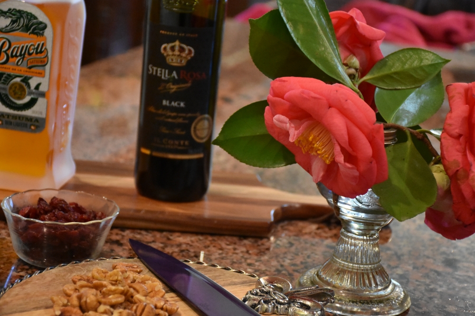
the green leaf at 407,183 observed depth - 59.7 centimeters
the wine bottle label at 177,92 vs the pink camellia flower at 328,134 bigger - the wine bottle label
greater camera distance (the pink camellia flower at 328,134, the wine bottle label at 177,92) - the wine bottle label
width across the green leaf at 407,183 - 4.4 centimeters
